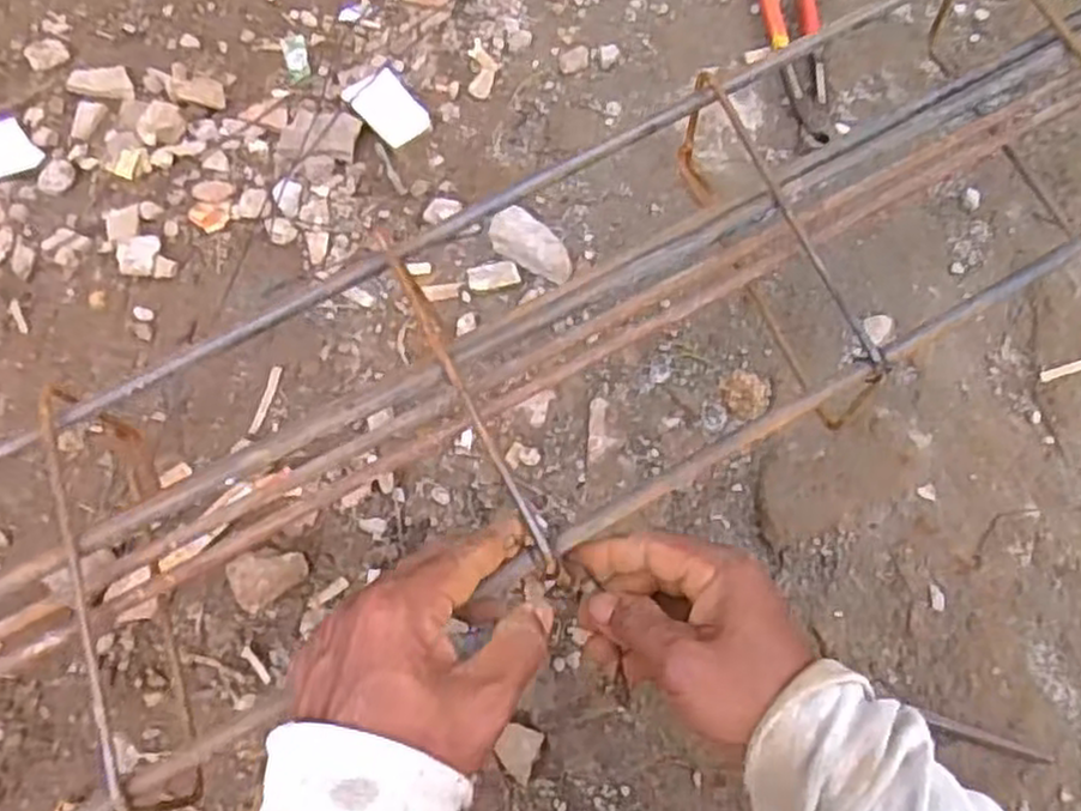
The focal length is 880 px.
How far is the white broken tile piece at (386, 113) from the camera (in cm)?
72.0
